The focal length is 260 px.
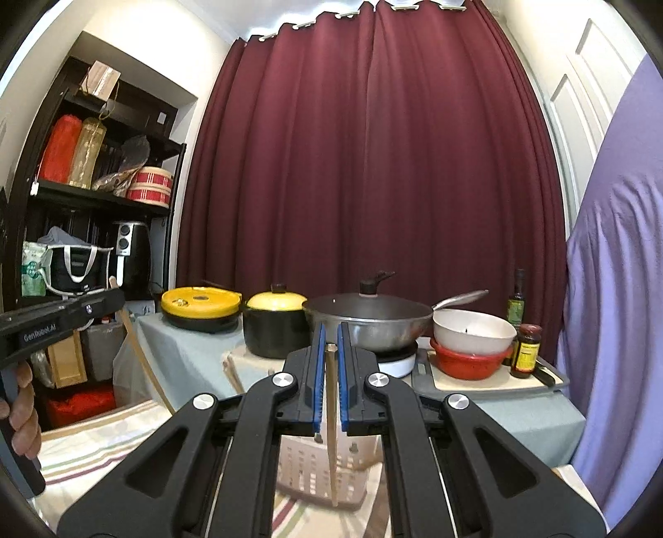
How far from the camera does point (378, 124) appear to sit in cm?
92.4

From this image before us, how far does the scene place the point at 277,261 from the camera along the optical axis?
1.138 metres

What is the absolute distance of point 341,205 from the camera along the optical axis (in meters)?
1.053

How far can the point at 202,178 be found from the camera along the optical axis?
115.9cm

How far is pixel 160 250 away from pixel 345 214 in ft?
2.976

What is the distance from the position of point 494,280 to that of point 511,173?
1.409 ft

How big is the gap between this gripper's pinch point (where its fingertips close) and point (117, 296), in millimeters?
179

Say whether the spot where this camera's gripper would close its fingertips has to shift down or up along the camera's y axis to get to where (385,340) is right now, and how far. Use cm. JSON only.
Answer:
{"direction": "down", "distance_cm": 11.8}

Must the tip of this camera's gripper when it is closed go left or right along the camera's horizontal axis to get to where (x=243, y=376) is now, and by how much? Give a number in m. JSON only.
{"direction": "left", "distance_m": 0.224}

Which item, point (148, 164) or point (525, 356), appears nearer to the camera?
point (525, 356)

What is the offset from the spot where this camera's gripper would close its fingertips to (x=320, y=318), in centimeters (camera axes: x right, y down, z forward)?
(-2.6, 7.6, 41.4)

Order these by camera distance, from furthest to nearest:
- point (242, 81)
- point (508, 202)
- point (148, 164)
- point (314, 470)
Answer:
point (242, 81), point (148, 164), point (508, 202), point (314, 470)

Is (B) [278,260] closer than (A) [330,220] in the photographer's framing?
No

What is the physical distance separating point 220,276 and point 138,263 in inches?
16.81

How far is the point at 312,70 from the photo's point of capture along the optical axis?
1.010 meters

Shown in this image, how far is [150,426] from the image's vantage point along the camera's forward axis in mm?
381

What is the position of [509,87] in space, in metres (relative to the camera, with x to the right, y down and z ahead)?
(0.713, -0.720, 0.640)

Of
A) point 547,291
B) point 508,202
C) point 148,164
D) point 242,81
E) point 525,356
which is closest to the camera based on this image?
point 525,356

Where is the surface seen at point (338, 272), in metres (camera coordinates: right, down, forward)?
(0.029, 0.021, 1.065)

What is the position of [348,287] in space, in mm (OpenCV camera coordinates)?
(69, 86, 1048)

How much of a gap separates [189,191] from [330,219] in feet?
2.578

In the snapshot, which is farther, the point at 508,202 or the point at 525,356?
the point at 508,202

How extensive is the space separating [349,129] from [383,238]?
0.510 meters

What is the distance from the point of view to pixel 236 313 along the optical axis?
83.5 centimetres

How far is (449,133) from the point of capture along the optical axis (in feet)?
2.802

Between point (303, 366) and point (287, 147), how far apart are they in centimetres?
121.2

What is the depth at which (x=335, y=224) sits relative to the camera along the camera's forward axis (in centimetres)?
104.9
